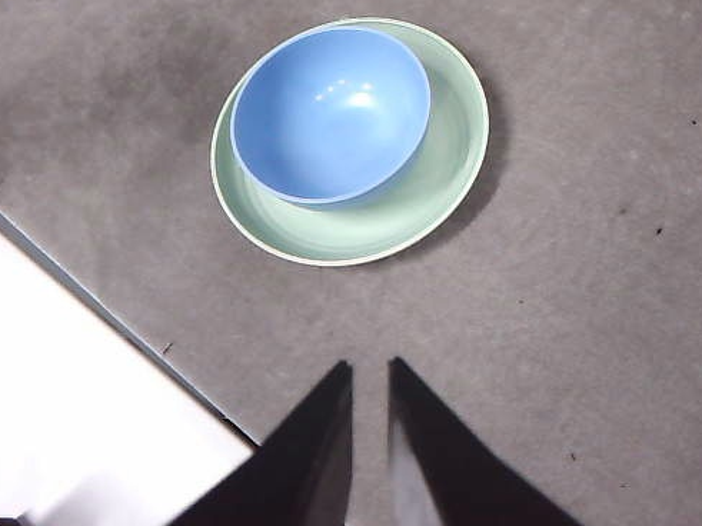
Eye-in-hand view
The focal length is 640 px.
To pick up the blue bowl at <332, 106>, how wide is it across? Roughly is fine. Don't use digits. -> one hundred thirty-three millimetres
Along the viewing direction, how far away is the blue bowl at <332, 106>? Roughly is fine. Don't use digits. -> four hundred sixty-nine millimetres
